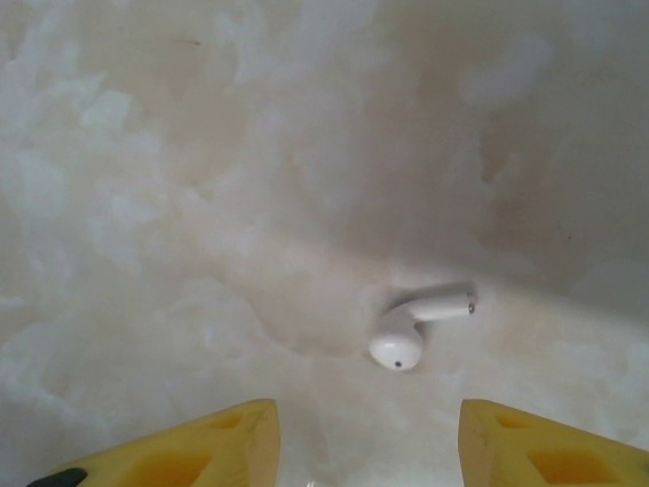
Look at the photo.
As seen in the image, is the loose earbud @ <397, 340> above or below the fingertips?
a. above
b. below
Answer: a
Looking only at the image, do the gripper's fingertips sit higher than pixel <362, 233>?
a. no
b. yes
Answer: a
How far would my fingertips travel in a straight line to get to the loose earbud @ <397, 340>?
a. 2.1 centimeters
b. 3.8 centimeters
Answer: b
